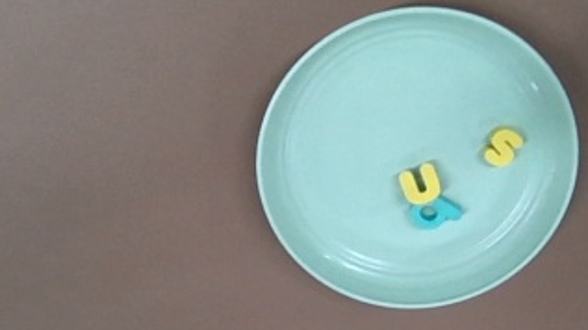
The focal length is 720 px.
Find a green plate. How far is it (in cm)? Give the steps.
Location: (338, 177)
Edge pixels: (305, 270), (529, 46)
Span in the image = sqrt((529 - 305)**2 + (270 - 46)**2) = 317 px
Real span ~ 19.7 cm
Depth = focal length * real span / span in the image = 720 * 19.7 / 317 = 44.7 cm
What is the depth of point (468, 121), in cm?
44.9
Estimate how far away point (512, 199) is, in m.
0.469
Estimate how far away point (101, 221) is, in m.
0.492
